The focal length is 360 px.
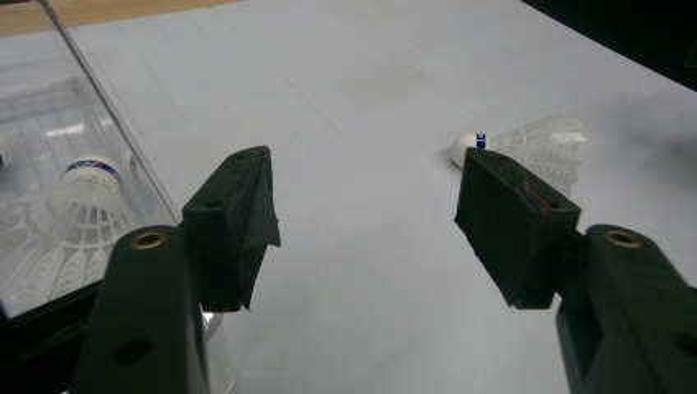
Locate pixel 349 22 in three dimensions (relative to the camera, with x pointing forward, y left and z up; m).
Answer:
(0.385, 0.000, 0.190)

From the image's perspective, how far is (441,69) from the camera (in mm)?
354

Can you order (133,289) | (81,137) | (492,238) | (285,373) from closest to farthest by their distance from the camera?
(133,289)
(492,238)
(285,373)
(81,137)

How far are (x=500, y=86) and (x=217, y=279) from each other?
352 mm

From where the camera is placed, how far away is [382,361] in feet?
0.56

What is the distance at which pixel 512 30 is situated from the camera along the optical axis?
44.0 centimetres

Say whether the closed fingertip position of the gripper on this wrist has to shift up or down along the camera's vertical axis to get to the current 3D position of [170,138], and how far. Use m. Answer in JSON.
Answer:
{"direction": "up", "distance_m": 0.035}

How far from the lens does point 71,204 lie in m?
0.17

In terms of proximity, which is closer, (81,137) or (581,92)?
(81,137)

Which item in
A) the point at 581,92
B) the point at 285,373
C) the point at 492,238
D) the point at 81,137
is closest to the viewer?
the point at 492,238

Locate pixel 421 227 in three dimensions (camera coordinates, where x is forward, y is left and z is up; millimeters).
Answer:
(227, -46, -19)

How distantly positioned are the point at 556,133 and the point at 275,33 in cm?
26.4

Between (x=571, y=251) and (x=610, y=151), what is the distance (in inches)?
11.89

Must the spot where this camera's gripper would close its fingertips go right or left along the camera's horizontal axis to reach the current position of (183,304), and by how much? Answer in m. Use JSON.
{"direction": "left", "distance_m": 0.032}

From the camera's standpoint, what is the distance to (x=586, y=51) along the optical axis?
0.43 meters

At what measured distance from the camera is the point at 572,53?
1.398ft

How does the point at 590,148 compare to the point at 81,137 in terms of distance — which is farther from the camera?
the point at 590,148

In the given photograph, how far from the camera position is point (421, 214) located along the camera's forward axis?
23.4cm

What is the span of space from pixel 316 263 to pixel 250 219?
0.12 metres

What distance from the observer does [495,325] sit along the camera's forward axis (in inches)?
7.60

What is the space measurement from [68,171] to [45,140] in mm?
74

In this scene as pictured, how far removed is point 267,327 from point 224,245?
0.11 m

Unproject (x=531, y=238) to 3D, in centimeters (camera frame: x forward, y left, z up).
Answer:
(7.8, -4.0, -0.9)

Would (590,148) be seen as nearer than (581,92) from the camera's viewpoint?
Yes

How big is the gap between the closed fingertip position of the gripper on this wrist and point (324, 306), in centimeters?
9.9

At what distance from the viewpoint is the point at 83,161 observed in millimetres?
180

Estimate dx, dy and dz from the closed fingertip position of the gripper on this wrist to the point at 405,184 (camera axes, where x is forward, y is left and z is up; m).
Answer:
(0.141, -0.034, 0.004)
